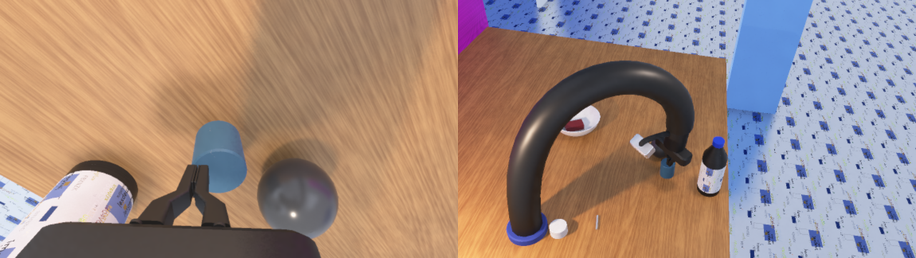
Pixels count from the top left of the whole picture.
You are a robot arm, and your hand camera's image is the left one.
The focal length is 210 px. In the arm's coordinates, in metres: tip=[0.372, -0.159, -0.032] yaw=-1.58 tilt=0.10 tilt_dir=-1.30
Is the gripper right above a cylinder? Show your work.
Cylinder: pixel (220, 155)
Where the gripper would land: (199, 162)
Offset right in the picture ≈ 0.014 m
Offset up in the picture ≈ 0.005 m
Picture right, in the arm's axes = (cos(yaw), sin(yaw)) = (cos(-1.58), sin(-1.58)) = (-0.009, -1.000)
Picture up, in the arm's axes = (-sin(yaw), cos(yaw)) = (1.000, -0.009)
Move = offset right × picture right + offset up × picture up = 0.014 × (-0.009, -1.000) + 0.005 × (1.000, -0.009) = (0.005, -0.014) m
Goal = tip + move = (0.372, -0.159) + (0.005, -0.014) = (0.377, -0.173) m
Distance to move = √(0.005² + (-0.014)²) = 0.015 m
Lined up (within 0.02 m)? 0.015 < 0.02, so yes
